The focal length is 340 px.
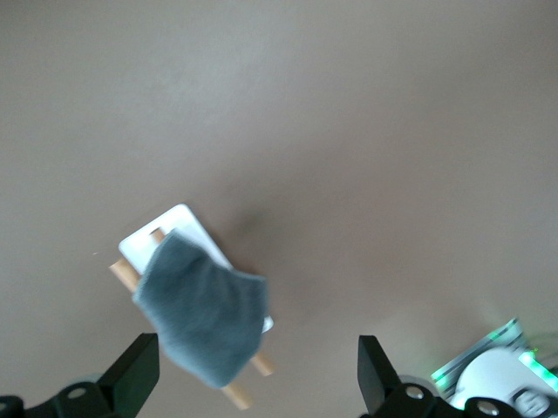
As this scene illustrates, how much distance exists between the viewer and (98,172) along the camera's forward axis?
0.43 m

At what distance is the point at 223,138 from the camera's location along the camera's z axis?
453mm

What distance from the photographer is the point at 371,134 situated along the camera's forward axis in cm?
49.8

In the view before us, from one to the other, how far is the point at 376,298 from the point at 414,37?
1.329ft

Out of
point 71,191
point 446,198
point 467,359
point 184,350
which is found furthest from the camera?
point 467,359

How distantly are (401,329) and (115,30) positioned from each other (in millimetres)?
618

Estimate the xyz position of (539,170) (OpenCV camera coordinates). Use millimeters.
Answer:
(444, -74, 578)

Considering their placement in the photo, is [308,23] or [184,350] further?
[308,23]

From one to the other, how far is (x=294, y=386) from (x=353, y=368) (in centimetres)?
10.8

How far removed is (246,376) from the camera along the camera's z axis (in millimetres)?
545

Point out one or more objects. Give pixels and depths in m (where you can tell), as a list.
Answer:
- rack (157,234)
- towel (206,318): 0.388 m

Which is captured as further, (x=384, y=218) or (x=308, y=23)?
(x=384, y=218)

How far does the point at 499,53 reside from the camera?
20.17 inches

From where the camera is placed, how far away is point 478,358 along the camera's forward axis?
0.63 metres

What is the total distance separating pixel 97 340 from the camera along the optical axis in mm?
478

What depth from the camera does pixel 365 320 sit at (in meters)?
0.57

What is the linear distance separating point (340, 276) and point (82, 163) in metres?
0.40

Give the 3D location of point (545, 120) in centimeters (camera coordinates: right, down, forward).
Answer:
(43.9, -15.4, 55.8)
